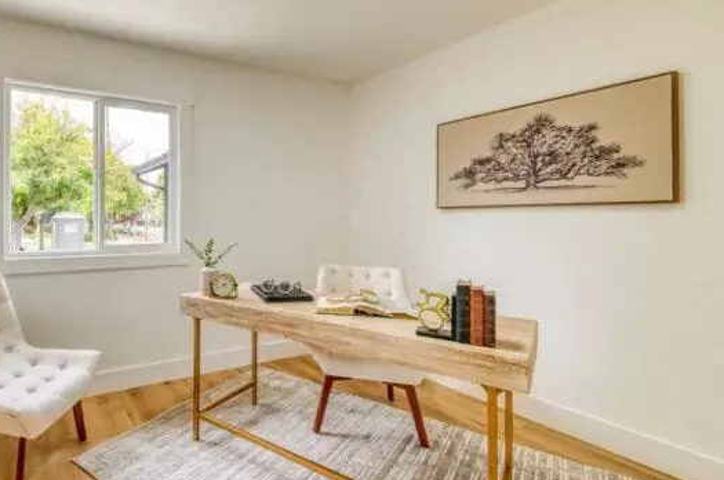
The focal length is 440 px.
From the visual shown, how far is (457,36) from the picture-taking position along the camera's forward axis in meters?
3.16

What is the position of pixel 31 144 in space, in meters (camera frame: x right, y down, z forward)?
(-2.05, -0.60, 2.18)

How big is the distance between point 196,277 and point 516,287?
2086 mm

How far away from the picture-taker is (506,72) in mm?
3038

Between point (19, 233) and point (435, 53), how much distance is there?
3081 millimetres

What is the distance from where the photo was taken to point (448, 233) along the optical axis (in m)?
3.36

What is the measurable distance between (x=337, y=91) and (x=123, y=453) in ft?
10.4

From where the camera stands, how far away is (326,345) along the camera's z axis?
1821 mm

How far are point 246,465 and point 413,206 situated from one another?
7.20 feet

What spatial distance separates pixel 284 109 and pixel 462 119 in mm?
1305

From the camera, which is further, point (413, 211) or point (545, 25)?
point (413, 211)

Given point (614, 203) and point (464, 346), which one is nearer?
point (464, 346)

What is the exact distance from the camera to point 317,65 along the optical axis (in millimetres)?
3390

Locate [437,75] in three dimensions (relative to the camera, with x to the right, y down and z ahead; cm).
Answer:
(43, -118, 336)

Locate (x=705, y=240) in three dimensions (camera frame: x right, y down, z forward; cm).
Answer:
(139, -1, 250)

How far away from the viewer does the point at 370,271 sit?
2.85 metres

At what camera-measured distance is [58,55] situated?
2220 millimetres

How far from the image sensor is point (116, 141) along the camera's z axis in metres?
2.58

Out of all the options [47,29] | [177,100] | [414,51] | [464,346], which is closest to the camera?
[464,346]

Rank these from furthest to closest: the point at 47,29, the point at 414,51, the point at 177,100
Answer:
the point at 414,51
the point at 177,100
the point at 47,29

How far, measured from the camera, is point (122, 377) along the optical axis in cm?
259

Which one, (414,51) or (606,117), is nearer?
(606,117)

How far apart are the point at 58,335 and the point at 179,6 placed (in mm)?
2111
